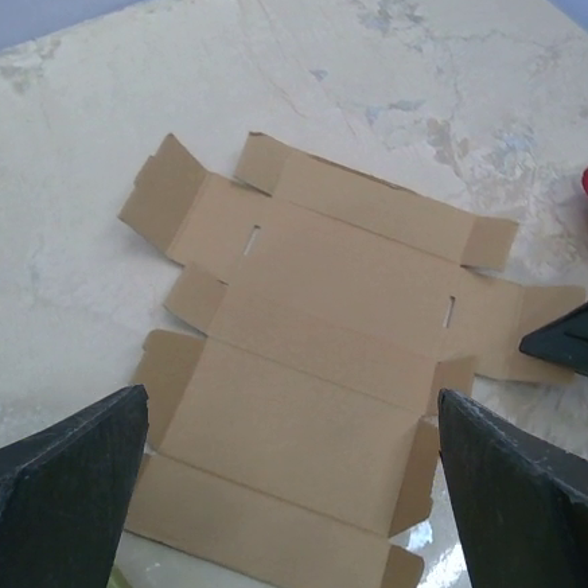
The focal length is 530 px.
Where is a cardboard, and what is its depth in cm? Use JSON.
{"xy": [335, 302], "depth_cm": 42.7}
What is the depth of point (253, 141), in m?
0.481
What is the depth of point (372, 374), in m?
0.406
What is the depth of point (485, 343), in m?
0.431
